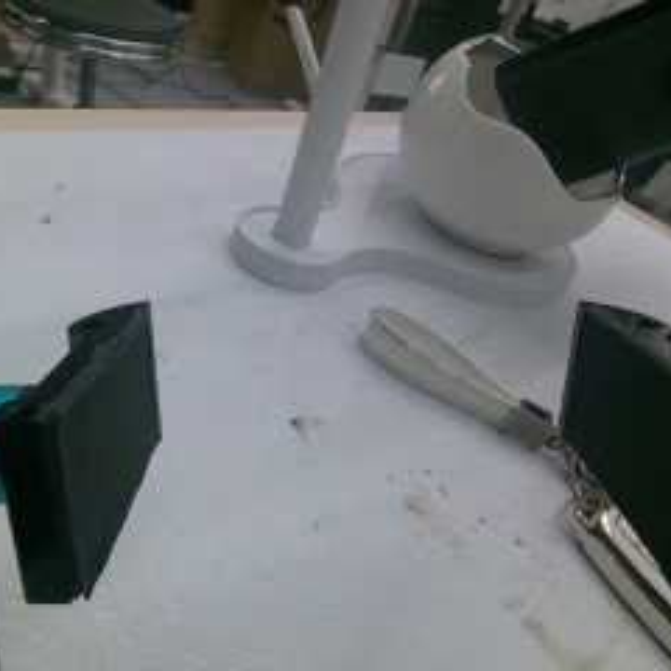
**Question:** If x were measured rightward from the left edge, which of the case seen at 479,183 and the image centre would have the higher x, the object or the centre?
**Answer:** the object

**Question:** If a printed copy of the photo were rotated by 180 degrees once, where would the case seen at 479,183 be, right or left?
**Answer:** left

